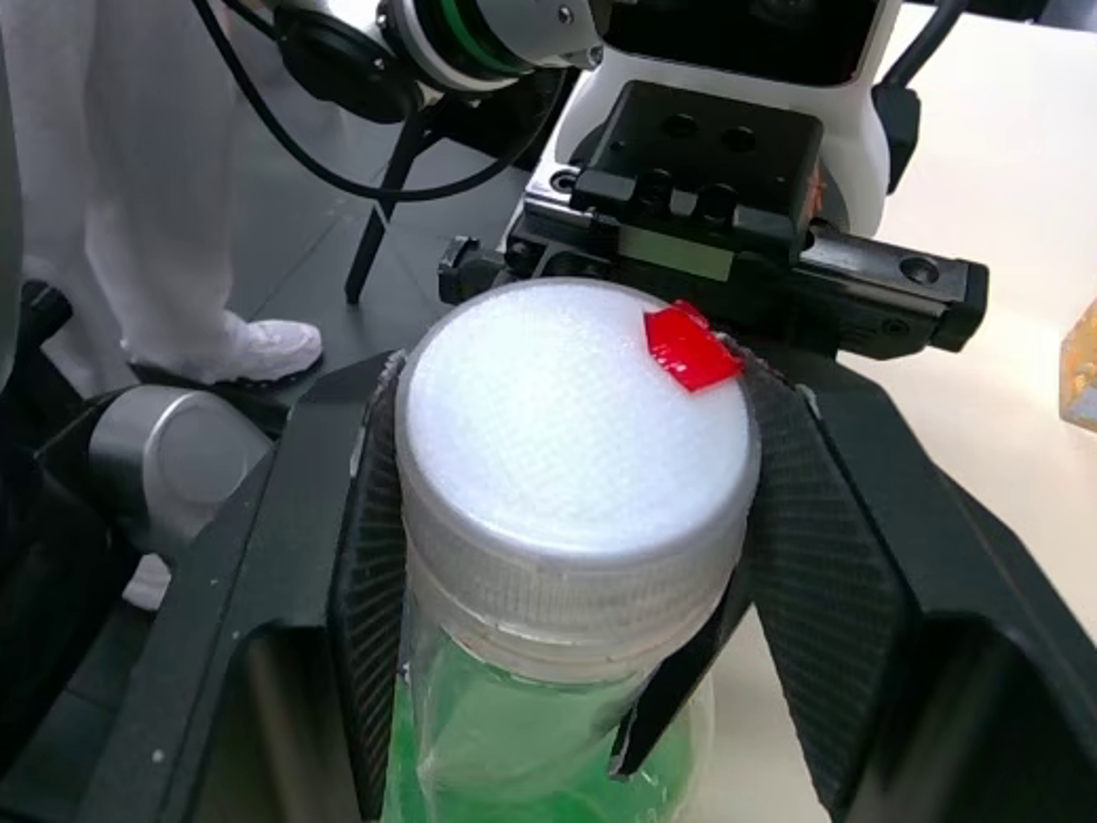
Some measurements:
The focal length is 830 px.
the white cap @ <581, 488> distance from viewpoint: 3.1 inches
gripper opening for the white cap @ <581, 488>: 1.3 inches
